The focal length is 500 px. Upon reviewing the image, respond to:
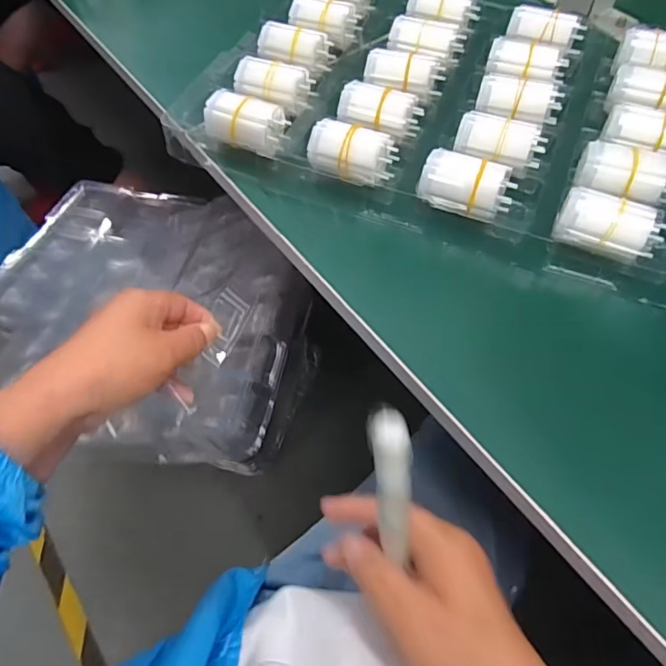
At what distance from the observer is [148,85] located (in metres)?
0.670

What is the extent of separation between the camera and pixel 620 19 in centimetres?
50.2

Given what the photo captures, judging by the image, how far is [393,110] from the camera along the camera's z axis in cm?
39.3

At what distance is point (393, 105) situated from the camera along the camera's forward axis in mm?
392

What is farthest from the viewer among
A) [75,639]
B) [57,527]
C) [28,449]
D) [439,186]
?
[57,527]

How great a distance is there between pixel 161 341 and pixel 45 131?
883mm

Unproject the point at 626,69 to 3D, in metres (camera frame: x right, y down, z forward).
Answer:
(0.238, -0.213, 0.407)

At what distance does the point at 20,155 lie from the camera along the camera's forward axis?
98.1 centimetres

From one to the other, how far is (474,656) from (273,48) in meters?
0.473

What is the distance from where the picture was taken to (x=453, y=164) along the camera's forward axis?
1.162ft

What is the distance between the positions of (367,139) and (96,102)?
985mm

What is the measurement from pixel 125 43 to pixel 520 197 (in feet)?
1.777

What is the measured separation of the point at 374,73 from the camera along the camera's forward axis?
422mm

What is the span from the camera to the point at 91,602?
90.3cm

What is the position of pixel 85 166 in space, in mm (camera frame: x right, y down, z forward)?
(-517, -348, 1048)

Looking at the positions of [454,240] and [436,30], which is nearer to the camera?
[454,240]

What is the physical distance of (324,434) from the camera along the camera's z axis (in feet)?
3.323

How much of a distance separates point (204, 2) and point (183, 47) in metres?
0.062

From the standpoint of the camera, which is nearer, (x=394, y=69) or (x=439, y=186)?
(x=439, y=186)

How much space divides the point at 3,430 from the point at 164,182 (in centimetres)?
93.9

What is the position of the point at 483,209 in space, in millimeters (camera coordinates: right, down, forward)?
(107, -88, 357)

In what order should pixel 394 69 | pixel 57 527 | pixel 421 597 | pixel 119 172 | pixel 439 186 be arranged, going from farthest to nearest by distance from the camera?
pixel 119 172, pixel 57 527, pixel 394 69, pixel 439 186, pixel 421 597

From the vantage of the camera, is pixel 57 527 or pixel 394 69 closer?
pixel 394 69
